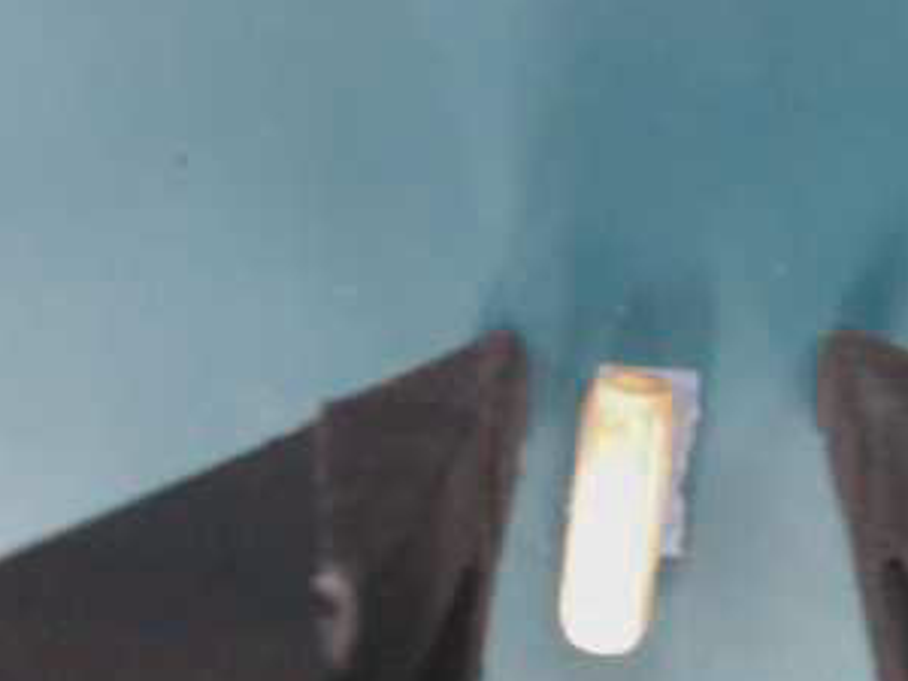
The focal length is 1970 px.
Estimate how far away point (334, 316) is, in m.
0.167
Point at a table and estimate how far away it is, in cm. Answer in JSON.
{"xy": [107, 10], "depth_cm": 15.9}
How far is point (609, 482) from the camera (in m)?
0.165
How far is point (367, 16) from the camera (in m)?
0.160
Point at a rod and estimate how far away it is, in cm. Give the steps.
Position in the image: (618, 503)
Edges: (608, 654), (644, 366)
Apparent size = sqrt((644 - 608)**2 + (654 - 366)**2) = 290 px
True size ~ 2.6 cm
Distance = focal length * true size / apparent size = 1970 * 2.6 / 290 = 17.7 cm
